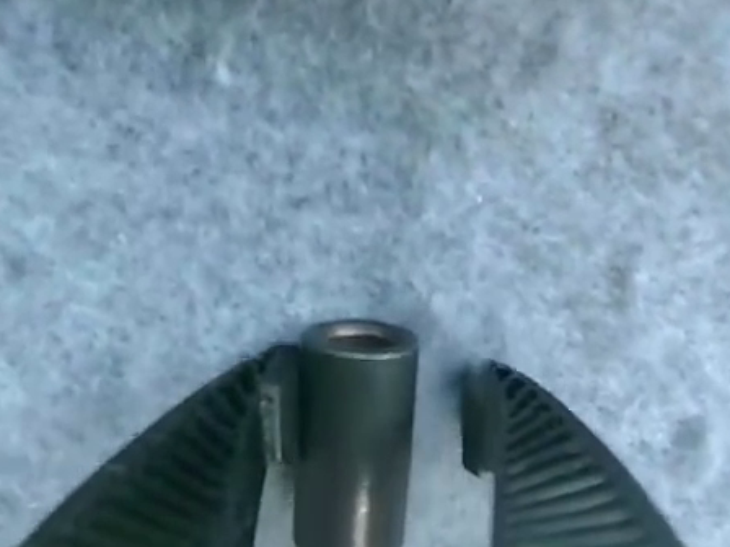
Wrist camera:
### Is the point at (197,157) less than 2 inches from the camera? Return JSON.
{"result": false}

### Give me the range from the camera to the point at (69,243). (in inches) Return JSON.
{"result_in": 4.6}

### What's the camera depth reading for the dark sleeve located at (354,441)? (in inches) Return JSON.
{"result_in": 4.3}

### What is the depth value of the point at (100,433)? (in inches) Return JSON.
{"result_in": 4.9}

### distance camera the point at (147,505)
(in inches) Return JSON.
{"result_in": 3.5}

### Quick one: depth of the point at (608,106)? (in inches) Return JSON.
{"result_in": 4.3}

